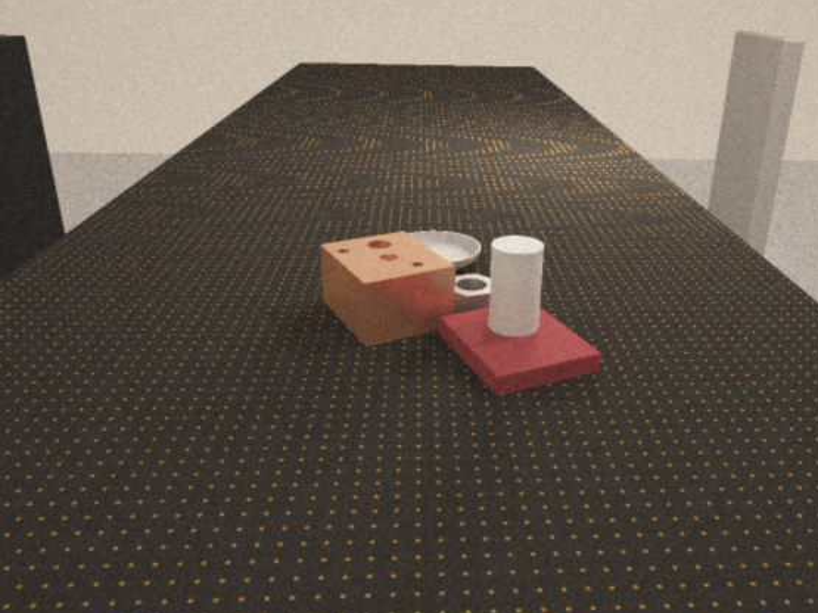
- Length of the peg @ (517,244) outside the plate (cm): 6.0
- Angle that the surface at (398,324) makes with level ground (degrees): 90
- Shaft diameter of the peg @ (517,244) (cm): 3.5
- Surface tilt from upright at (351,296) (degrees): 0
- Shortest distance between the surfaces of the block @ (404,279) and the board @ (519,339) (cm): 0.6
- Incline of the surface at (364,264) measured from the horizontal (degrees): 0
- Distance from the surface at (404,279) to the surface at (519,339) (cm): 8.9
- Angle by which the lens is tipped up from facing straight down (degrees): 65
